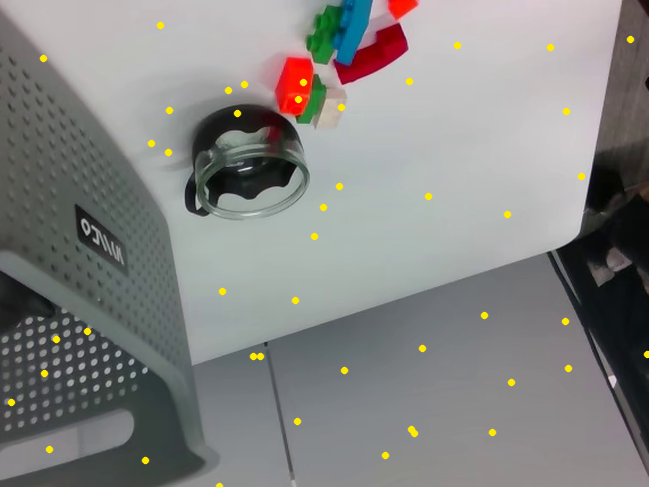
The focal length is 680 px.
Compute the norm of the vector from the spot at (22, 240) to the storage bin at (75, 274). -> About 4.1 cm
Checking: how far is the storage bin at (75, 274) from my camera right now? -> About 32.8 cm
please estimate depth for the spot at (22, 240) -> About 29.0 cm
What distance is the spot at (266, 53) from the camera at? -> About 42.4 cm
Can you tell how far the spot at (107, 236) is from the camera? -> About 37.6 cm
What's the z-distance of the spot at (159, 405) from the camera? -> About 50.1 cm
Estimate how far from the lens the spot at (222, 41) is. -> About 40.7 cm
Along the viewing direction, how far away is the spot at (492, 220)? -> About 68.1 cm
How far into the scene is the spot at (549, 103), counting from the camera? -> About 53.8 cm
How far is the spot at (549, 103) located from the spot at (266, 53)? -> About 24.0 cm
